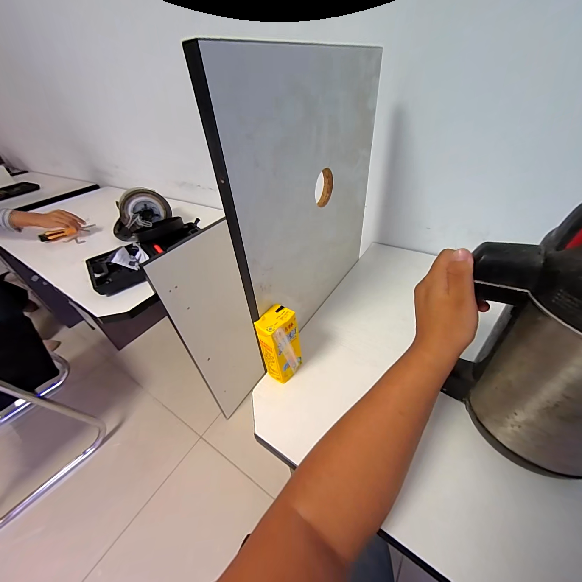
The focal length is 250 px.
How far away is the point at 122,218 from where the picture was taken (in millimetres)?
858

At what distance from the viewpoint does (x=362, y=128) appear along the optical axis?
0.47 metres

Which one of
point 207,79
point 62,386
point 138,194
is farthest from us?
point 62,386

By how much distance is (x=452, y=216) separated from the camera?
61.6 cm

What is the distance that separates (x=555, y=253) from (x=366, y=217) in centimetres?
56.1

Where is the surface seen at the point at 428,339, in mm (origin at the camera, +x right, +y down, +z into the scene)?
(140, 50, 259)

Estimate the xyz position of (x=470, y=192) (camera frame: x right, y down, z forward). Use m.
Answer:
(0.404, -0.221, 0.570)

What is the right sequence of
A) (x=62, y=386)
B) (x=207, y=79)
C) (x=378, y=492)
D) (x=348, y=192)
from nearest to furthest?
(x=207, y=79) → (x=378, y=492) → (x=348, y=192) → (x=62, y=386)

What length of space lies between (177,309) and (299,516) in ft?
2.03

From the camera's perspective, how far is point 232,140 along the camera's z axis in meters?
0.24

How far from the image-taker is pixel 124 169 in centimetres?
144.6

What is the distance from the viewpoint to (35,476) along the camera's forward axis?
1.06 metres

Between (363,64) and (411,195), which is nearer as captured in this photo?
(363,64)

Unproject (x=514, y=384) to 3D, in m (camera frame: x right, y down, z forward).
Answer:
(0.229, 0.095, 0.259)

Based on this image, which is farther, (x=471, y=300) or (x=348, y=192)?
(x=348, y=192)

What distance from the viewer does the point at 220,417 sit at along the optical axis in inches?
45.98

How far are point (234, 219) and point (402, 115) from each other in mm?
521

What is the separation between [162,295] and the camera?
0.66 metres

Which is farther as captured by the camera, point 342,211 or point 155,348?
point 155,348

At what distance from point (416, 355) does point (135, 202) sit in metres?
0.96

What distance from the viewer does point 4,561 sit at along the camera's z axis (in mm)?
852

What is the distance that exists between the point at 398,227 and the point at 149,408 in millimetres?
1356

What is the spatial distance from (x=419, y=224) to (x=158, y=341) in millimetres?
1545
